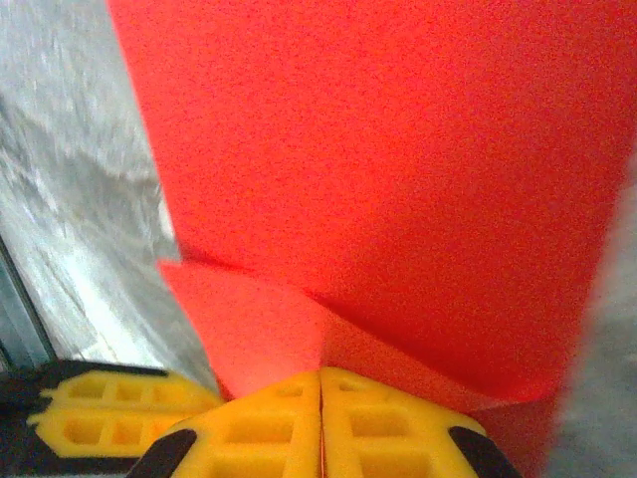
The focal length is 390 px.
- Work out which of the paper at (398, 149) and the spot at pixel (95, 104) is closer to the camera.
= paper at (398, 149)
